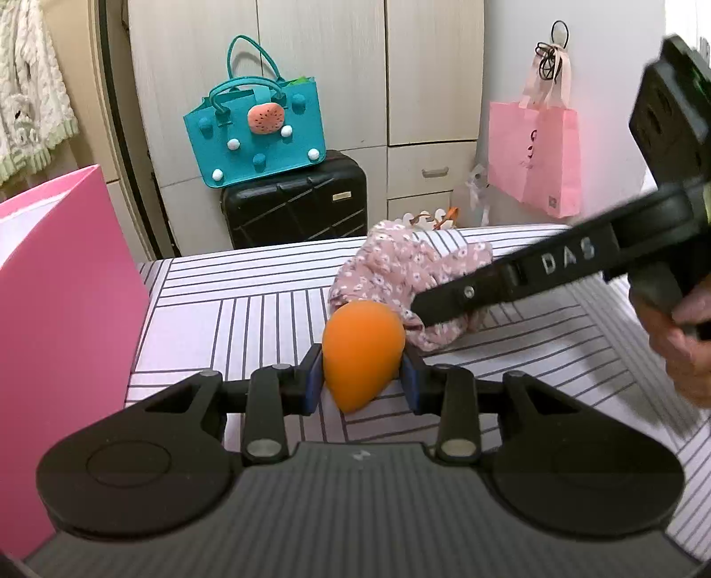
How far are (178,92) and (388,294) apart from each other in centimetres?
85.8

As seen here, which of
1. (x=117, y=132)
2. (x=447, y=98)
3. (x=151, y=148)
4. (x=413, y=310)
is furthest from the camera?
(x=447, y=98)

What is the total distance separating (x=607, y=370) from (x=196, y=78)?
0.968 metres

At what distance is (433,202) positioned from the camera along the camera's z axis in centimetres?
115.9

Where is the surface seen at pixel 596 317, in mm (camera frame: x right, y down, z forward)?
(176, 32, 199)

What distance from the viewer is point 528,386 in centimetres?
8.7

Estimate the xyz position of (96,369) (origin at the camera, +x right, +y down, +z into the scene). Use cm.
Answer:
(-13.6, 4.9, 12.7)

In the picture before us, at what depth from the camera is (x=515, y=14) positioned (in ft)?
2.223

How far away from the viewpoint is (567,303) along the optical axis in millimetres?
211

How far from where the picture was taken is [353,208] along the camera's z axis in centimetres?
81.6

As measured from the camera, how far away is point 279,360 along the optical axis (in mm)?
181

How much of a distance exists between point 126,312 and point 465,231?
27.9 centimetres

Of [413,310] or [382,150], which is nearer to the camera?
[413,310]

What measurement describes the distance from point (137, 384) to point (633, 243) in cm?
24.6

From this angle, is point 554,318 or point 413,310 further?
point 554,318

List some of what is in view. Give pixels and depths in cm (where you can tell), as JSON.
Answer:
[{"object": "orange teardrop sponge", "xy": [362, 351], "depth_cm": 13.5}, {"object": "open pink box", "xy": [62, 311]}, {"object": "pink bag", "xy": [535, 155], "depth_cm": 71.1}, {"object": "pink floral scrunchie", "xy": [413, 275], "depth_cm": 17.8}, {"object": "teal bag", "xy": [255, 133], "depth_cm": 63.4}, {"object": "black suitcase", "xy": [295, 200], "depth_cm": 74.7}]

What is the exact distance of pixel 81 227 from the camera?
0.430 ft

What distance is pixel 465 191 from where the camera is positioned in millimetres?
1093
